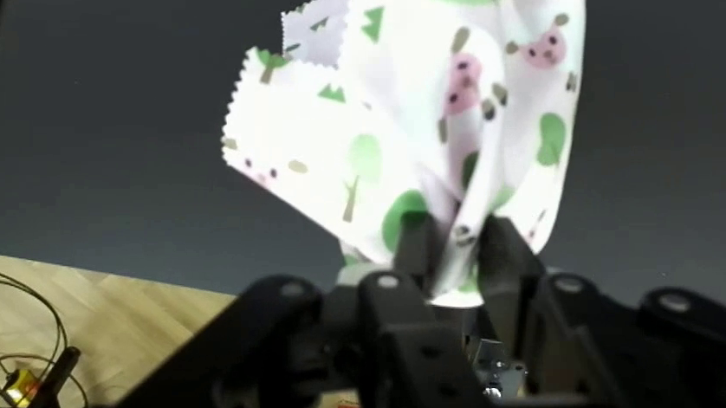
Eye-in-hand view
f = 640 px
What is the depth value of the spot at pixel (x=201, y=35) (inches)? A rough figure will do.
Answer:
Roughly 17 inches
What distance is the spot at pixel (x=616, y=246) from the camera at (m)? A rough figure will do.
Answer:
Roughly 0.49 metres
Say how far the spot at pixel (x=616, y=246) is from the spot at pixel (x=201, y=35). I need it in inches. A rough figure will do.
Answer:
Roughly 13 inches
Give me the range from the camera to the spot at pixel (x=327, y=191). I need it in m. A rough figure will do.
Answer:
Roughly 0.16 metres
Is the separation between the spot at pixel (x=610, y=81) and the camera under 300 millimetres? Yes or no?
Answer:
No
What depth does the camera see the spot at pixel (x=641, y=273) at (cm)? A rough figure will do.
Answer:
Roughly 50 centimetres
